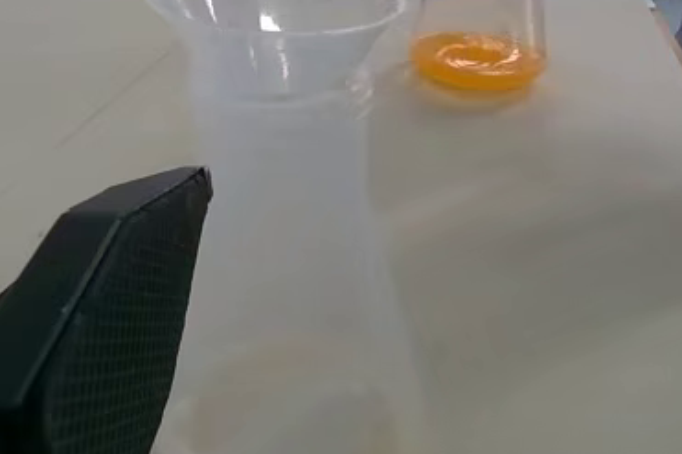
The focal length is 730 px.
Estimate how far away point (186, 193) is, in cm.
9.2
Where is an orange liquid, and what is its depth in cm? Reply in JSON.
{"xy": [471, 61], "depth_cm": 46.2}
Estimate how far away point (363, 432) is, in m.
0.230
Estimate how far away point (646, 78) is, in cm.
49.2
